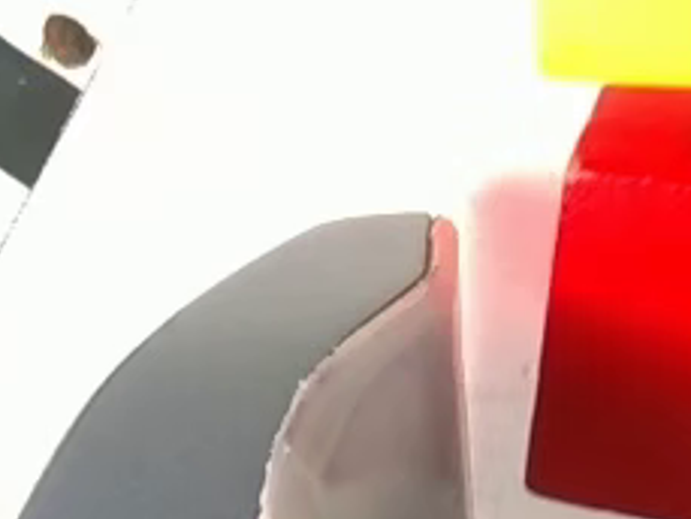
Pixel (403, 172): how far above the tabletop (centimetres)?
Approximately 0.0 cm.

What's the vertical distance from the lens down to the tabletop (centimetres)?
Approximately 14.6 cm.

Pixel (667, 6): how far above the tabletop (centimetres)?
Approximately 4.0 cm.

